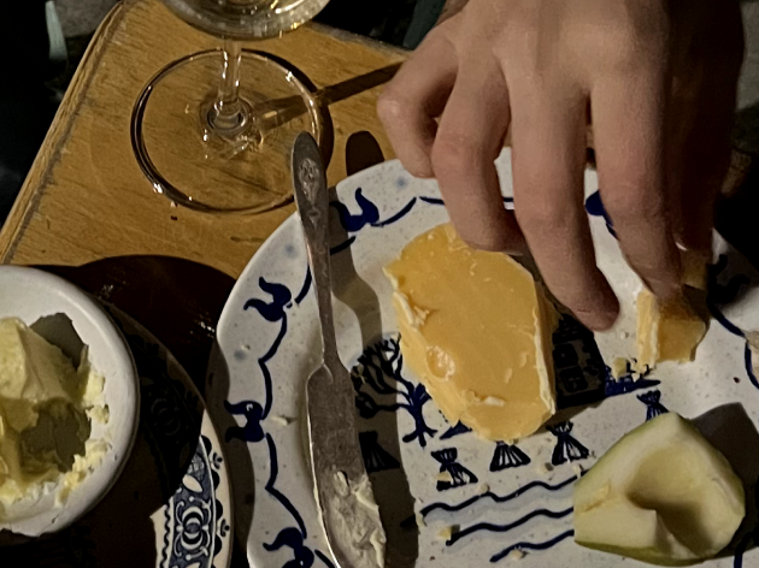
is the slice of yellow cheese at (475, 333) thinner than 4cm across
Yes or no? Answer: no
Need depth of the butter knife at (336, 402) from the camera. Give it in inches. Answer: Approximately 30.4in.
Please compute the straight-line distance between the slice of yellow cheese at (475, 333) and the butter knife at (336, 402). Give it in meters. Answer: Straight line: 0.051m.
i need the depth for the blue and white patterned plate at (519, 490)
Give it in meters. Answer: About 0.770m from the camera.
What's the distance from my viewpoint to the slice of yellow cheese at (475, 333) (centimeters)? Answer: Close to 77.4cm.
